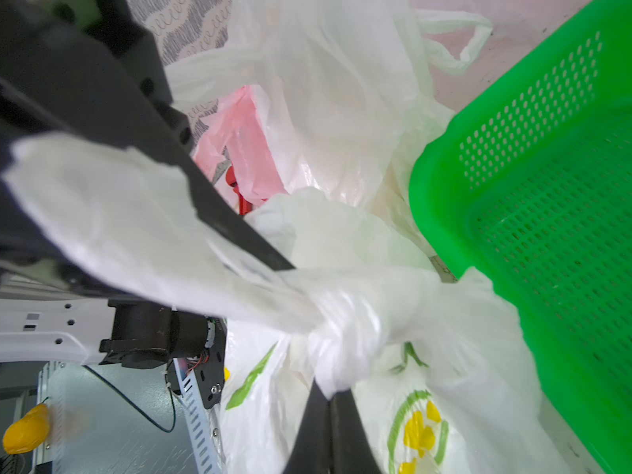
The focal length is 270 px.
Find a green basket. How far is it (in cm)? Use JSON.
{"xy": [559, 185], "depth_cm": 25.8}
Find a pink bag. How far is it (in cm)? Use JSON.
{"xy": [236, 132], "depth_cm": 31.4}
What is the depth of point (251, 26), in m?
0.171
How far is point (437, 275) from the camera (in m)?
0.089
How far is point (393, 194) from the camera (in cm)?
25.8
